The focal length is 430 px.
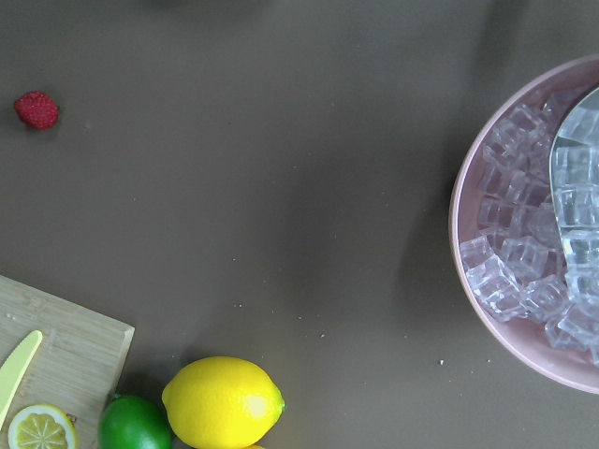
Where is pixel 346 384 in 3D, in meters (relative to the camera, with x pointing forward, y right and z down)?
(0.361, 0.038, 0.135)

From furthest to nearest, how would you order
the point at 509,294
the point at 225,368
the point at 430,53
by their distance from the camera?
the point at 430,53, the point at 225,368, the point at 509,294

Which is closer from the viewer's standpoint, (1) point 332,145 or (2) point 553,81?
(2) point 553,81

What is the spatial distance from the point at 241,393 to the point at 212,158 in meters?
0.189

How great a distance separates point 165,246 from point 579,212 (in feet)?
1.005

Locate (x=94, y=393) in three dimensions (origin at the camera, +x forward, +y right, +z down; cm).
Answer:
(36.5, -17.4, 14.4)

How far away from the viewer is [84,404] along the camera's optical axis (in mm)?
365

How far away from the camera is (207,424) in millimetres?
310

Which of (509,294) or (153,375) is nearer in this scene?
(509,294)

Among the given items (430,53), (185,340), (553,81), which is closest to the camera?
(553,81)

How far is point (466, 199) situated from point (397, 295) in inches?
3.76

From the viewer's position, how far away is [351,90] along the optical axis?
35.5 cm

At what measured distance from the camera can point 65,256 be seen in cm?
37.9

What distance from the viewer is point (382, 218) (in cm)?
35.5

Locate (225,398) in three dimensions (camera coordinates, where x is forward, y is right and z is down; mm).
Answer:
(312, -55, 126)

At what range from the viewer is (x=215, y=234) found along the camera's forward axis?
1.206 ft

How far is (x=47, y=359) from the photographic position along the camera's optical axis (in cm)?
36.7

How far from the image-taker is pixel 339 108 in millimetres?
356

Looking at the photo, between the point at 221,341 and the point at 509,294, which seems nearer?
the point at 509,294

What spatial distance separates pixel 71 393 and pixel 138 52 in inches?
11.64

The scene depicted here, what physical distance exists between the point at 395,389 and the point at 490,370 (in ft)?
0.256

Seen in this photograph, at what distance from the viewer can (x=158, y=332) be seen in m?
0.374
